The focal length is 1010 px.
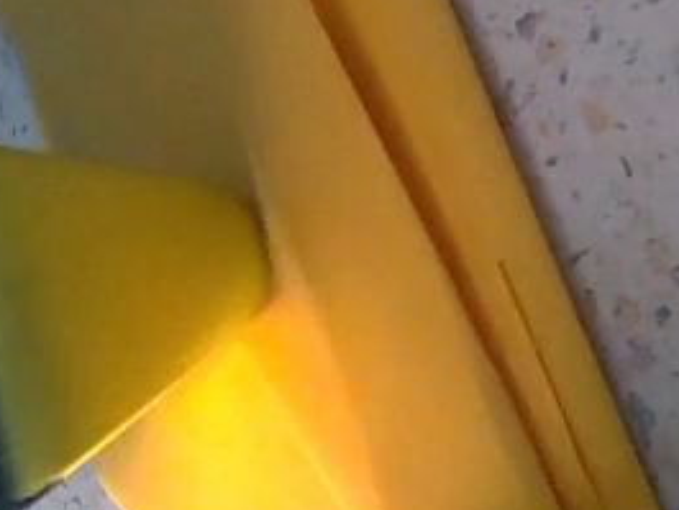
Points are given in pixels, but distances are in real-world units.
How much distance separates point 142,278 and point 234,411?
0.023 m

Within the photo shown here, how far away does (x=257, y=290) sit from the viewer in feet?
0.351

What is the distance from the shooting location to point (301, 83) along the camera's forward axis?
0.337 feet

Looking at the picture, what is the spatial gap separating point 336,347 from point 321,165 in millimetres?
18

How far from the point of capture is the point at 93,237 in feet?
0.318

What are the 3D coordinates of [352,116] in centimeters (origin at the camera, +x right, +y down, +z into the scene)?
(0.1, -1.3, 9.7)

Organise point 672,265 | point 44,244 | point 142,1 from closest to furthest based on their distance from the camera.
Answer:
point 672,265 < point 44,244 < point 142,1

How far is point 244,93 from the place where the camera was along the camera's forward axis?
0.364 ft

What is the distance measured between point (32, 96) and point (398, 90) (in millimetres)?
83

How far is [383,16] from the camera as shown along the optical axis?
0.304 feet

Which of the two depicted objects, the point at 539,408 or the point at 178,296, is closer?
the point at 539,408

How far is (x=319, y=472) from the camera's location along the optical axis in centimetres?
10.2

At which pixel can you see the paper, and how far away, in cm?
(365, 288), 9.6 cm

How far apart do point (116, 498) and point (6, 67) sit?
0.071 meters

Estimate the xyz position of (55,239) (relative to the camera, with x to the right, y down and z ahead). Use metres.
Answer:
(-0.026, -0.001, 0.094)

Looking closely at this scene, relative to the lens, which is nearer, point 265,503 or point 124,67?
point 265,503

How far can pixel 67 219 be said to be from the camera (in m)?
0.096

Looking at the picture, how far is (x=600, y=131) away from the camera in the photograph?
0.240 feet
